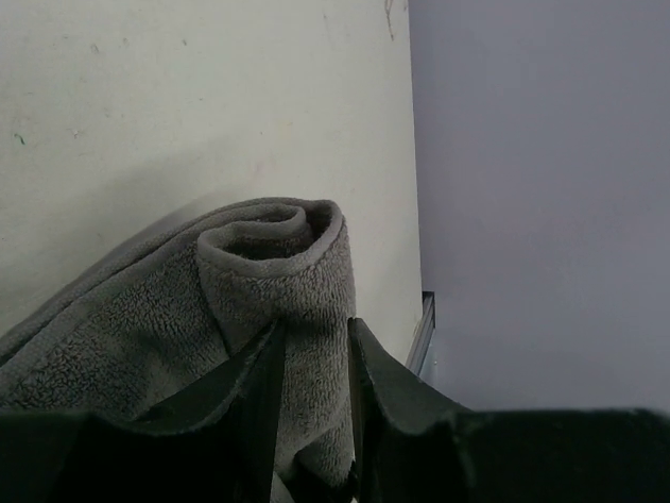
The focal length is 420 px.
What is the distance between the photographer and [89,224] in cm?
13.6

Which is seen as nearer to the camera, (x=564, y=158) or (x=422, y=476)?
(x=422, y=476)

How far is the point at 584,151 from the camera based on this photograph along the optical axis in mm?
544

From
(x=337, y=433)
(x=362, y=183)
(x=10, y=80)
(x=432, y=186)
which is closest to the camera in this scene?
(x=10, y=80)

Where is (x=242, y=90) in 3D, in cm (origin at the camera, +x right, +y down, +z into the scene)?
(-4.7, -8.1, 20.9)

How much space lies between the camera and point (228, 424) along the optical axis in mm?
65

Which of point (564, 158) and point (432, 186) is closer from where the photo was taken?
point (564, 158)

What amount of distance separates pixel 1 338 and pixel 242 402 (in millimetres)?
84

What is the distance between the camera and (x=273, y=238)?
15.4cm

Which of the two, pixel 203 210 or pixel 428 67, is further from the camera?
pixel 428 67

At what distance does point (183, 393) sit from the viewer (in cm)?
8.4

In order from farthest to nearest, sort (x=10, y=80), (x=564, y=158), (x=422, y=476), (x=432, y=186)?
1. (x=432, y=186)
2. (x=564, y=158)
3. (x=10, y=80)
4. (x=422, y=476)

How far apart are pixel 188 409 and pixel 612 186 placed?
63.6cm

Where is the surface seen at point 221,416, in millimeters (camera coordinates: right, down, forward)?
(-19, 27, 67)

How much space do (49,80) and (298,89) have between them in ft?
0.53

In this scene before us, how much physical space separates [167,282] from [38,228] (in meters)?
0.04

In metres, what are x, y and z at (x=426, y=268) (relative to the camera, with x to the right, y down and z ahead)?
(0.158, 0.029, 0.715)

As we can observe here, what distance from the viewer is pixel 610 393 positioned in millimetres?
694

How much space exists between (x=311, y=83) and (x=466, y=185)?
0.41 metres

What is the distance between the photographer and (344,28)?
12.83 inches

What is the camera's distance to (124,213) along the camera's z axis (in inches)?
5.86

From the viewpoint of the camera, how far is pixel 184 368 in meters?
0.15

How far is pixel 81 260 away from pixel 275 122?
0.457 feet
